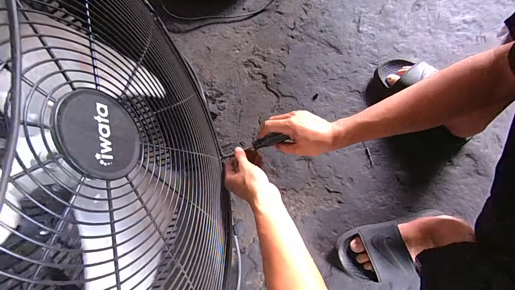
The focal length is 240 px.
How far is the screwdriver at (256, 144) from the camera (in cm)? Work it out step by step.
Edge pixels: (222, 156), (290, 138)
Actual span across the view: about 13.4 cm
Apparent span = sqrt((290 - 222)^2 + (156 - 138)^2) = 70 px
Depth = focal length * actual span / apparent span = 240 * 13.4 / 70 = 45.9 cm
